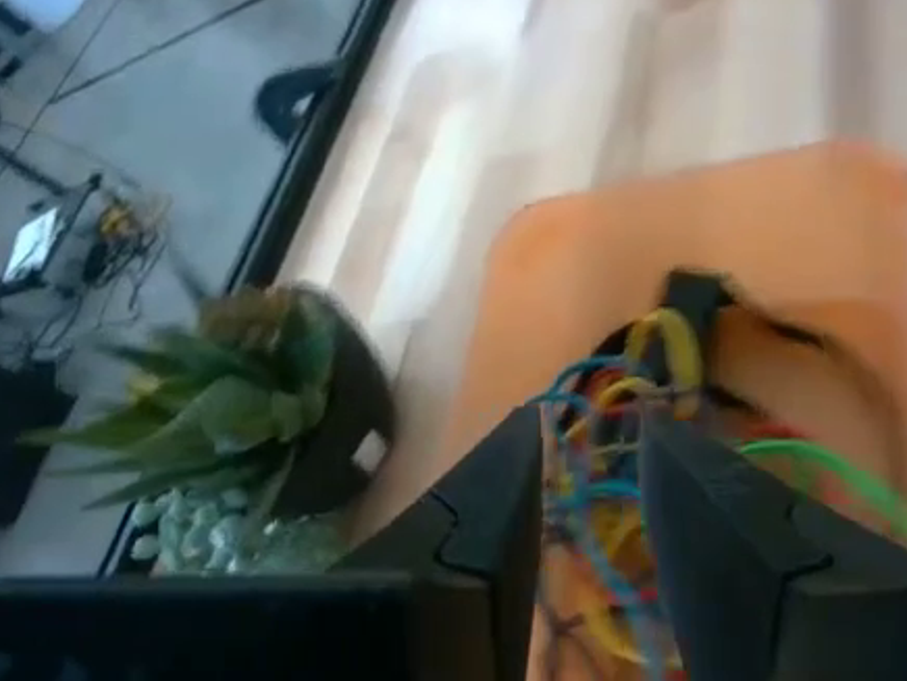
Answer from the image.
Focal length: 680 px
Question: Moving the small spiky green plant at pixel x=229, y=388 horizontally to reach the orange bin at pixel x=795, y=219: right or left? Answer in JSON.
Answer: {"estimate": "right"}

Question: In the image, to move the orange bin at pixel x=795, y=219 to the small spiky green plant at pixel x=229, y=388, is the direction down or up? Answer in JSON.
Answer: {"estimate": "down"}

